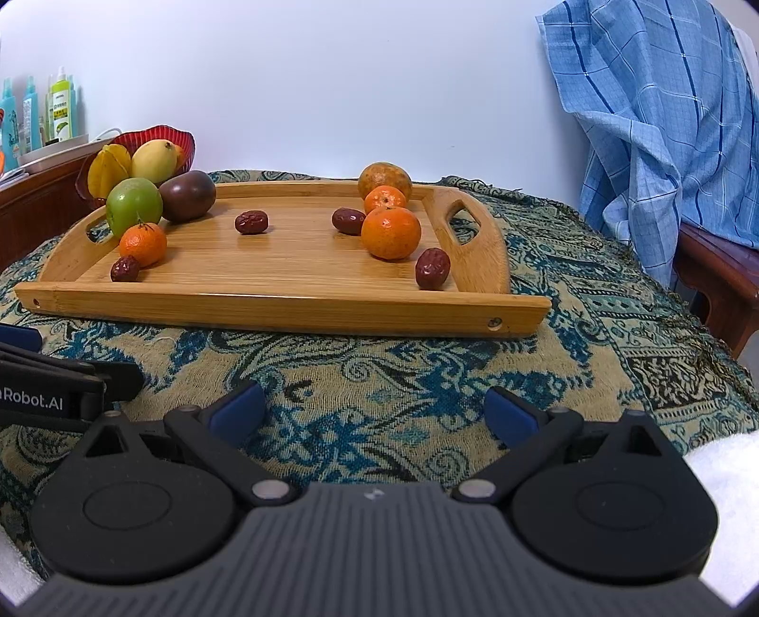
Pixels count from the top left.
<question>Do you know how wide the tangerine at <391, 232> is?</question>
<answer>About 1.6 inches, judging by the image.</answer>
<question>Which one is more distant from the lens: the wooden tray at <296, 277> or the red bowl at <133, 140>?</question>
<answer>The red bowl lies farther out.</answer>
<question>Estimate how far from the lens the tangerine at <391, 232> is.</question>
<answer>9.1 inches or so.</answer>
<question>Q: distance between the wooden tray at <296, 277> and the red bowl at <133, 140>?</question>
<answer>~22.3 inches</answer>
